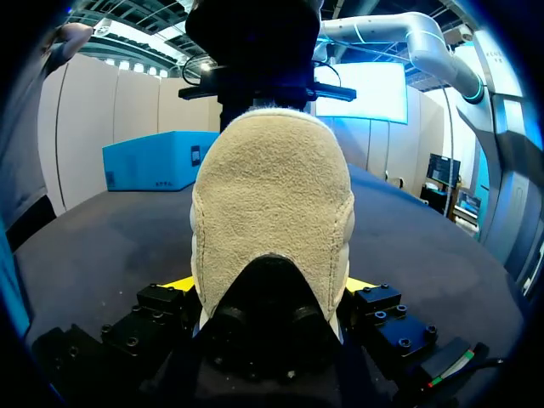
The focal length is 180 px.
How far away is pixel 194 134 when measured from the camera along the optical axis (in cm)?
42.0

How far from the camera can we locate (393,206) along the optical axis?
1.077ft

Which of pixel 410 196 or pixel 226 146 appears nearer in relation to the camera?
pixel 226 146

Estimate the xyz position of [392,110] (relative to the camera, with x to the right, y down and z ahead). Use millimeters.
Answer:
(1143, -915, 1214)

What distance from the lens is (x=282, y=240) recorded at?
0.07m

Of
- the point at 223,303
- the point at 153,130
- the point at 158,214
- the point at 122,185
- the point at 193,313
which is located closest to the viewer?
the point at 223,303

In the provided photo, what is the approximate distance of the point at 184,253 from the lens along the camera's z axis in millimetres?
174

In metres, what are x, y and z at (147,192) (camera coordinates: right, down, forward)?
(-0.309, -0.040, 0.377)

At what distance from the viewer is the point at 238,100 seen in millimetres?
115

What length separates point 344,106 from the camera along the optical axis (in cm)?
156.1

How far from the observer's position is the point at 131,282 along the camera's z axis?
120 millimetres

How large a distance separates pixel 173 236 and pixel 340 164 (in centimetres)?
20.9

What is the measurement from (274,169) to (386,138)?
238.2cm

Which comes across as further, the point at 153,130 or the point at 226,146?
the point at 153,130

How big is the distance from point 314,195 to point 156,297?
86mm

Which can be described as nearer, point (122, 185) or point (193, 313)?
point (193, 313)

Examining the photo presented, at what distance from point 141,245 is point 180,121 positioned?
8.551 feet

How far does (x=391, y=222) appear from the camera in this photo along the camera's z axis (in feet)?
0.85

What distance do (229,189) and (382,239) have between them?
225 millimetres

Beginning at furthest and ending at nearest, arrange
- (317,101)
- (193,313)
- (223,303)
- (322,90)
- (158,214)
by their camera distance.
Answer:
(317,101) > (158,214) > (322,90) > (193,313) > (223,303)

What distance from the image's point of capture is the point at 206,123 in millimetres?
2396

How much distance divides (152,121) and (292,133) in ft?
8.75

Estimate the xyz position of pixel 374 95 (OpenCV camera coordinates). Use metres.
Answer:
(1.015, -1.100, 1.281)
